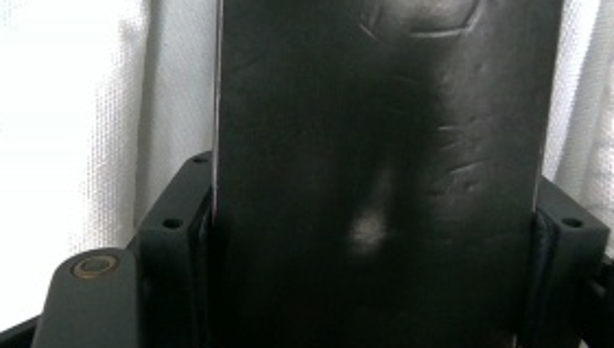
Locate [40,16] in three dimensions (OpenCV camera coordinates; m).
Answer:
(-0.056, -0.033, 0.101)

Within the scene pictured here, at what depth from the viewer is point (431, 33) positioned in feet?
0.217

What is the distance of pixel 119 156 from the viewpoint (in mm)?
108

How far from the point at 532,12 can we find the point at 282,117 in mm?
38

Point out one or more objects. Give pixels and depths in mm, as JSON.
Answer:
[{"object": "black box", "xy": [383, 184], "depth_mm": 69}]

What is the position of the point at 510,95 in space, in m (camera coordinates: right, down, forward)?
(0.029, -0.011, 0.068)

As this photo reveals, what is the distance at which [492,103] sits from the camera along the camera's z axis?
0.068 metres

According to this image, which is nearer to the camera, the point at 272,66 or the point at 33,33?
the point at 272,66

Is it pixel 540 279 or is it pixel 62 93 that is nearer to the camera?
pixel 540 279

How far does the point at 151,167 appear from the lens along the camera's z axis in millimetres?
134

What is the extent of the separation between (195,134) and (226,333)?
6.9cm

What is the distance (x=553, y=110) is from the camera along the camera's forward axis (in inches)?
3.43

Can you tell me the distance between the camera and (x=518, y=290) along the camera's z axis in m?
0.072

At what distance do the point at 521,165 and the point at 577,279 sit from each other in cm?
1.9

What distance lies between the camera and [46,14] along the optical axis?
0.334ft

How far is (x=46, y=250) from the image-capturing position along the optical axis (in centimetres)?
10.1

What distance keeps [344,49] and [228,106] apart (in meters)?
0.018
